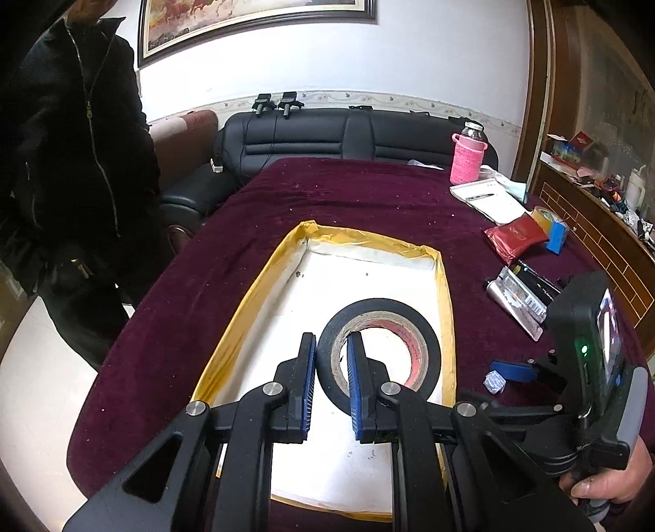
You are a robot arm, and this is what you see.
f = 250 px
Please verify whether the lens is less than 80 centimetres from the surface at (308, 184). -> yes
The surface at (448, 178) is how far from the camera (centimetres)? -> Estimated at 61.1 centimetres.
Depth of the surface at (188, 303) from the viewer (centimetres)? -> Estimated at 26.6 centimetres.
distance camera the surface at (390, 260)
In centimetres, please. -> It's roughly 31.2 centimetres from the lens.
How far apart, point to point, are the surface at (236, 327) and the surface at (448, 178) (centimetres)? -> Around 66.3 centimetres, point to point.
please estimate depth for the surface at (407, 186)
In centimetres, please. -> I'd say 55.1 centimetres.
